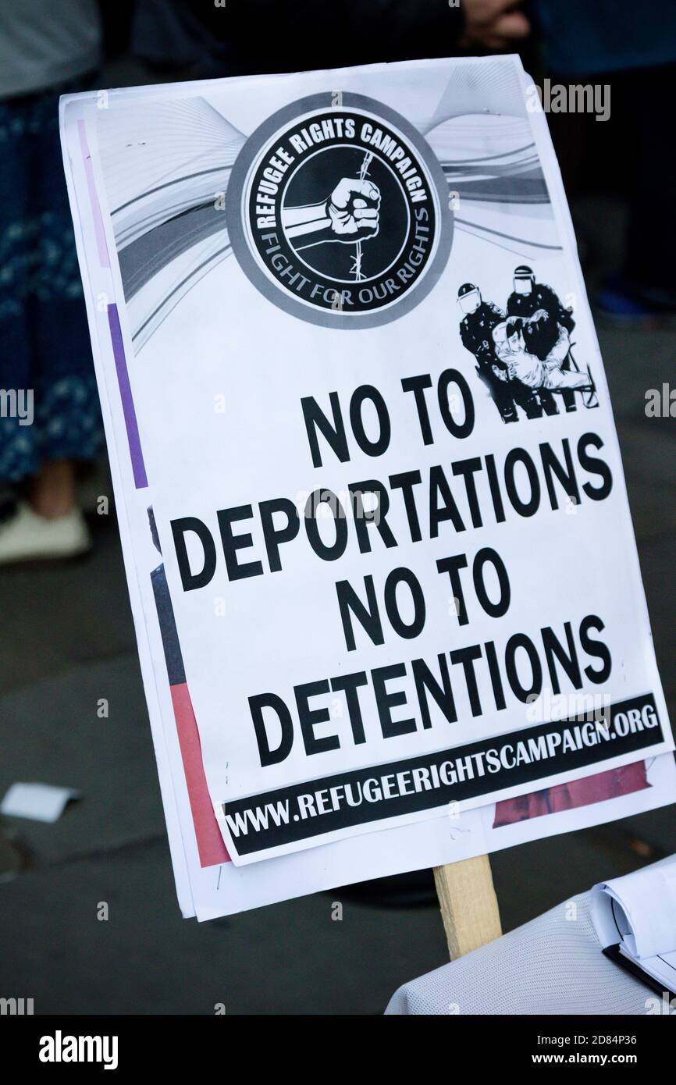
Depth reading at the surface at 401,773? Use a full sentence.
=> The picture puts the surface at 401,773 at a depth of 96.0 cm.
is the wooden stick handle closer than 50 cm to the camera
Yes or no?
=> no
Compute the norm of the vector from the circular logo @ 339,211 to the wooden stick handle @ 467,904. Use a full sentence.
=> A straight line from the circular logo @ 339,211 to the wooden stick handle @ 467,904 would be 39.7 cm long.
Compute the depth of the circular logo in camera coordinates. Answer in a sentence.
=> The distance from the camera to the circular logo comes out to 97.6 cm.
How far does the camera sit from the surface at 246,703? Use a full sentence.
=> The distance from the camera to the surface at 246,703 is 94.4 cm.
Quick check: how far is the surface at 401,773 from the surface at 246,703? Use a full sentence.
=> A string stretched from the surface at 401,773 to the surface at 246,703 would measure 9.6 cm.
